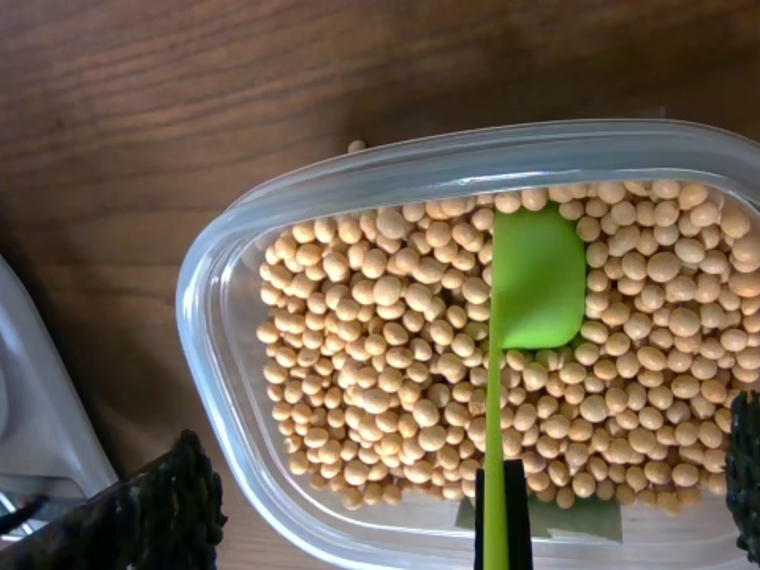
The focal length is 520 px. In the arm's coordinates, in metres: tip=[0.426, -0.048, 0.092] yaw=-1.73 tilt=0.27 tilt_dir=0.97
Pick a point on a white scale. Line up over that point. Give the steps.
White scale: at (26, 450)
Spot straight below the gripper: (498, 354)
Offset right in the image ≈ -0.251 m
Offset up in the image ≈ -0.104 m
Image right, in the arm's axes = (cos(yaw), sin(yaw)) = (cos(-1.73), sin(-1.73)) = (-0.159, -0.987)
Image up, in the arm's axes = (-sin(yaw), cos(yaw)) = (0.987, -0.159)
Move = offset right × image right + offset up × image up = -0.251 × (-0.159, -0.987) + (-0.104) × (0.987, -0.159) = (-0.063, 0.264) m
Goal = tip + move = (0.426, -0.048) + (-0.063, 0.264) = (0.363, 0.216) m
Length of the move = √((-0.063)² + 0.264²) = 0.271 m
Lined up already (within 0.02 m)? 0.271 ≥ 0.02, so no
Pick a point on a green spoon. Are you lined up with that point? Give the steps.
Green spoon: at (540, 266)
Spot straight below the gripper: (498, 354)
Offset right in the image ≈ 0.011 m
Offset up in the image ≈ 0.026 m
Image right, in the arm's axes = (cos(yaw), sin(yaw)) = (cos(-1.73), sin(-1.73)) = (-0.159, -0.987)
Image up, in the arm's axes = (-sin(yaw), cos(yaw)) = (0.987, -0.159)
Move = offset right × image right + offset up × image up = 0.011 × (-0.159, -0.987) + 0.026 × (0.987, -0.159) = (0.024, -0.015) m
Goal = tip + move = (0.426, -0.048) + (0.024, -0.015) = (0.450, -0.063) m
Length of the move = √(0.024² + (-0.015)²) = 0.028 m
Lined up (within 0.02 m)? 0.028 ≥ 0.02, so no
